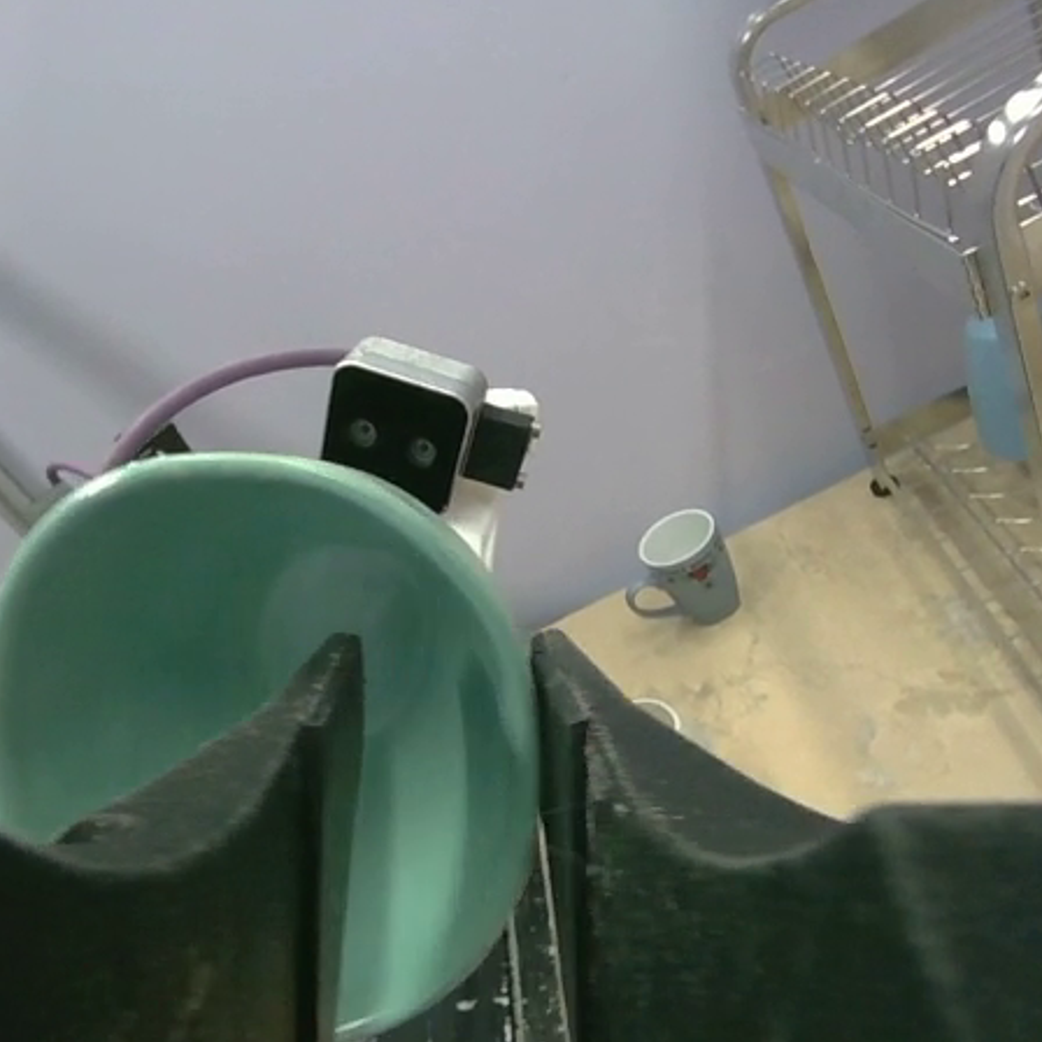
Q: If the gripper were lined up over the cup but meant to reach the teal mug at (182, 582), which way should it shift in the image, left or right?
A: left
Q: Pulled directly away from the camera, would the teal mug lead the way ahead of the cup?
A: no
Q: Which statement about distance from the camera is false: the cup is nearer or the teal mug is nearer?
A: the cup is nearer
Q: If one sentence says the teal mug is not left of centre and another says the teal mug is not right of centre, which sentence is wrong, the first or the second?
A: the first
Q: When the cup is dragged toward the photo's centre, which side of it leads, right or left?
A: left
